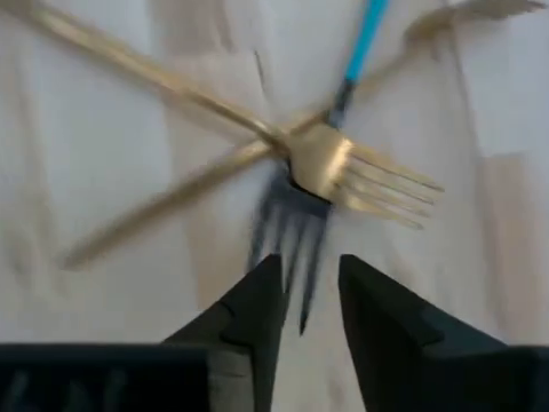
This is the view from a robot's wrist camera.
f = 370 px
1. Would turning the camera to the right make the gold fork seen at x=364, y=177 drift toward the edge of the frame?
no
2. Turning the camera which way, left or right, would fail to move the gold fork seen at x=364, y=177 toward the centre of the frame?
left
